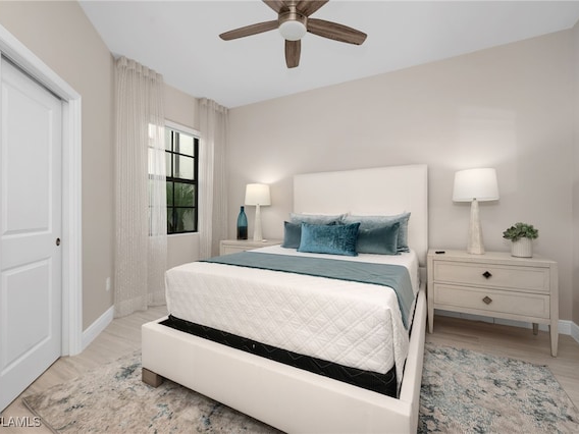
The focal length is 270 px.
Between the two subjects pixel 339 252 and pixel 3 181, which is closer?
pixel 3 181

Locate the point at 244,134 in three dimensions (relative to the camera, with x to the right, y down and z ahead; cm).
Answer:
(-70, -127, 421)

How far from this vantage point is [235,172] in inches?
169

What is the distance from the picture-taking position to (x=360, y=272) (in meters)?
1.65

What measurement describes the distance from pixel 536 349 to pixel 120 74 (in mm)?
4585

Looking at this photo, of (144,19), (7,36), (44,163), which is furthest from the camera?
(144,19)

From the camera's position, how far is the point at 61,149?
2.13 m

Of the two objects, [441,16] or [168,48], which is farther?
[168,48]

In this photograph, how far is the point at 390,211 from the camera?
9.78 feet

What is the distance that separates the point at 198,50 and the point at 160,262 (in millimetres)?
2365

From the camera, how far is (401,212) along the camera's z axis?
9.62ft

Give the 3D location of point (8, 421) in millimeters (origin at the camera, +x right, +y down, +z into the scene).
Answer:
(-1483, 1083, 1468)

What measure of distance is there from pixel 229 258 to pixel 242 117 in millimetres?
2830

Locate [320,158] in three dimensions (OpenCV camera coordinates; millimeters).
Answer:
(424, -783, 3595)

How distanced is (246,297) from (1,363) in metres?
1.43

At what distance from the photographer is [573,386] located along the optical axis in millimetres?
1652

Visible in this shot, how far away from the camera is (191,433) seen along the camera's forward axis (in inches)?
52.8

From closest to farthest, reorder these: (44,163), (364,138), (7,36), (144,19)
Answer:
(7,36)
(44,163)
(144,19)
(364,138)

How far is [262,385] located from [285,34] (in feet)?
6.93

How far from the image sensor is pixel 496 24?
2.31 meters

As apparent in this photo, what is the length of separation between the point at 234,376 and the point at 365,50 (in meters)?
3.04

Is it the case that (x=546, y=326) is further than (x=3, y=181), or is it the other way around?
(x=546, y=326)

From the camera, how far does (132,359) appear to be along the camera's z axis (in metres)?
2.05
